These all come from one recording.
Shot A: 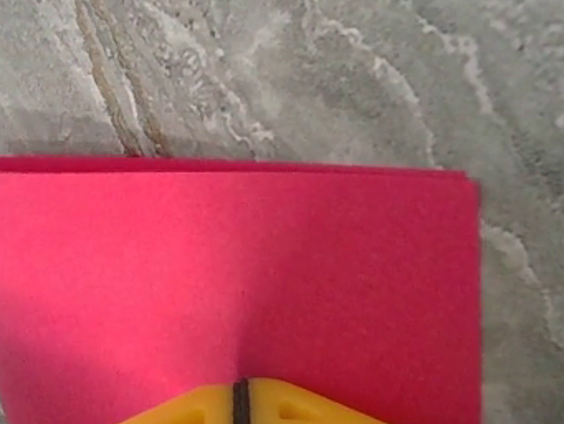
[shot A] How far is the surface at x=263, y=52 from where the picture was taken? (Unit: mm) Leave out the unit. 78
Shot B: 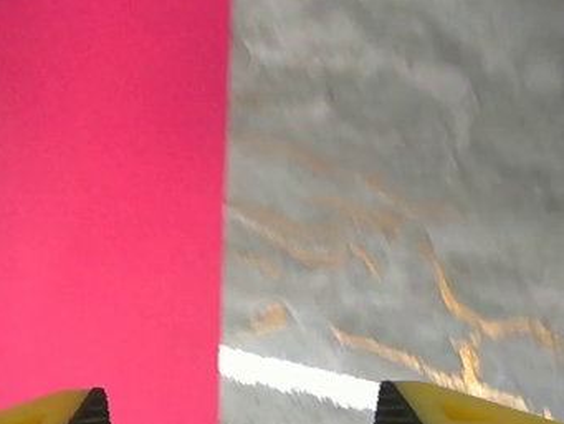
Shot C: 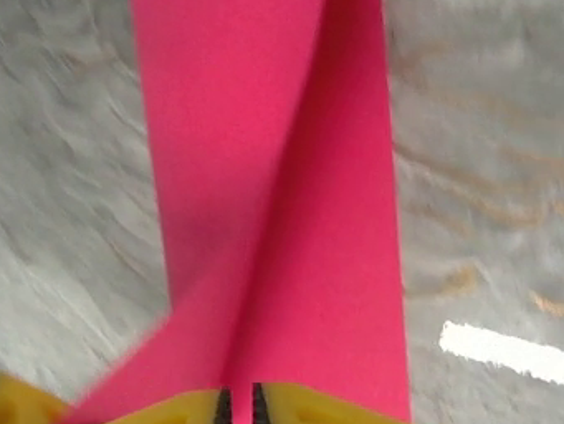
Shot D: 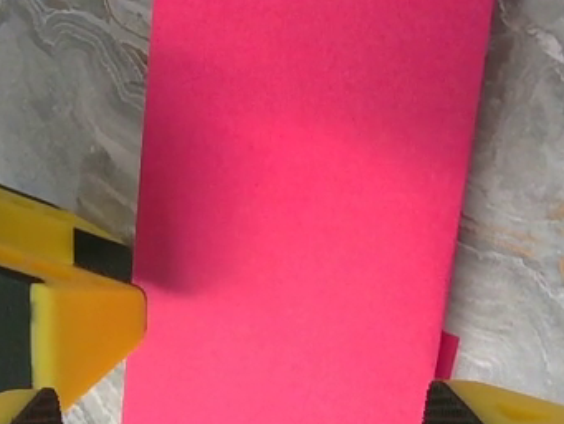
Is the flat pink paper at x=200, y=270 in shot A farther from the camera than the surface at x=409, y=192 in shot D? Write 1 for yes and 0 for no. 0
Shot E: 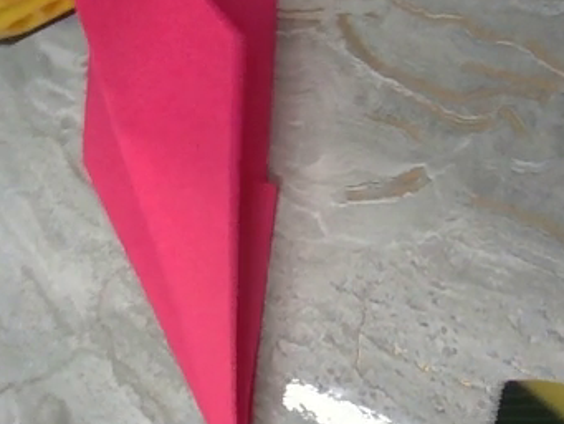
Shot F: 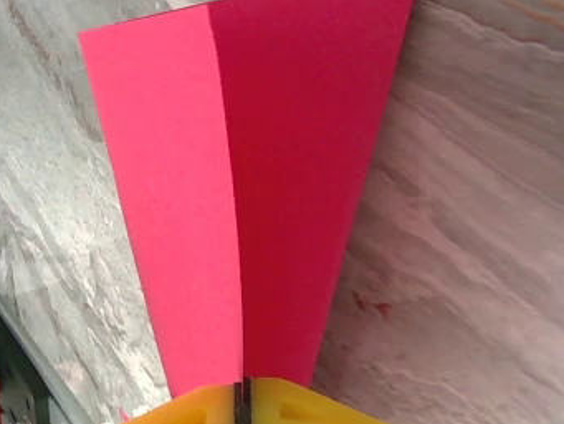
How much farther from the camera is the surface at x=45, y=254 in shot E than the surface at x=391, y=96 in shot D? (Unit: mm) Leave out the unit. 117
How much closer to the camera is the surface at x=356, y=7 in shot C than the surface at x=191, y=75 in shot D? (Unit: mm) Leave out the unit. 26
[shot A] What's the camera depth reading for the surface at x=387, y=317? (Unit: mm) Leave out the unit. 79
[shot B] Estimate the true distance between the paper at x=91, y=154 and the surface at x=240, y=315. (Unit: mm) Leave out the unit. 61
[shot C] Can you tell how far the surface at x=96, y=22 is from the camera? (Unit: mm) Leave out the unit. 230
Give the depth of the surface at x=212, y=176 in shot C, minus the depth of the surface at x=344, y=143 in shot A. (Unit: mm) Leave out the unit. 128
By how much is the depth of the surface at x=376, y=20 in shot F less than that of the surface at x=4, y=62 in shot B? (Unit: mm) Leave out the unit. 68
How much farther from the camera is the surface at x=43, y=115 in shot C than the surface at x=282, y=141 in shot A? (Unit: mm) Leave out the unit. 192
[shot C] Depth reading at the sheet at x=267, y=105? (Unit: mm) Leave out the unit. 180
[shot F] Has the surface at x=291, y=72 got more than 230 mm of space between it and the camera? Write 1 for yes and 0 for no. 0
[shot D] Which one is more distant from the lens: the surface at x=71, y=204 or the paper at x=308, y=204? surface at x=71, y=204
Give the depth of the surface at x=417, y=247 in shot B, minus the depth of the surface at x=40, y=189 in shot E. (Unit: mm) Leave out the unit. -130
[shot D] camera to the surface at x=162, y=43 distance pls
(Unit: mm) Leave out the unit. 183
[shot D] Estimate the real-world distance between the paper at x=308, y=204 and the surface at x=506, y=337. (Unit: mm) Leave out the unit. 57
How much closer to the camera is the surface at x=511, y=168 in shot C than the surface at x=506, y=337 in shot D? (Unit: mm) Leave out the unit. 21
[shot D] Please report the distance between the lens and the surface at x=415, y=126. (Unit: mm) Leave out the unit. 151
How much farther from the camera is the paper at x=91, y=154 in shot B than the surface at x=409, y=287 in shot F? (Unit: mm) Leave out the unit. 30
